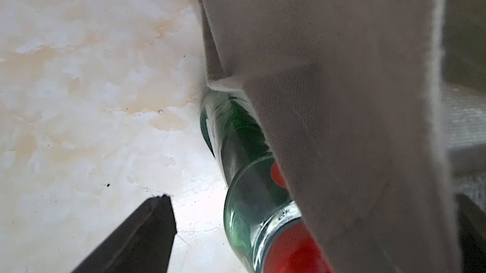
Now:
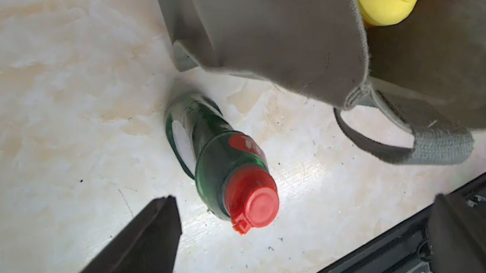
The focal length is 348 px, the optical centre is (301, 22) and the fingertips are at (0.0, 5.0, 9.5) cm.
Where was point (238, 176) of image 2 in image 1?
[286, 242]
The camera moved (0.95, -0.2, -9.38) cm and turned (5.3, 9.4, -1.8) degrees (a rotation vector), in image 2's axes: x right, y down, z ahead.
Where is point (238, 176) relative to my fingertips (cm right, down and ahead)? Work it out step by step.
Match in image 1: (286, 242)
Lens distortion: small
With the camera's turn undone = (286, 242) rotated by (-5.3, -9.4, 1.8) degrees = (217, 294)
Parallax in y = 294 − 176 = 118 px
Pixels from centre = 294 − 22 = 272 px
Depth = (focal length × move down − pixels from centre × move ahead) / parallax = (348 × (-0.2) − 272 × (-9.38)) / 118 = (-69.6 − (-2551.36)) / 118 = 2481.76 / 118 = 21.0 cm
Right of the camera ≈ -3.8 cm
Down from the camera ≈ 8.7 cm
From the fingertips = (right, down, depth) − fingertips = (-3.8, 8.7, 21.0) − (0.0, 5.0, 9.5) = (-3.8, 3.7, 11.5) cm
Between the fingers? no
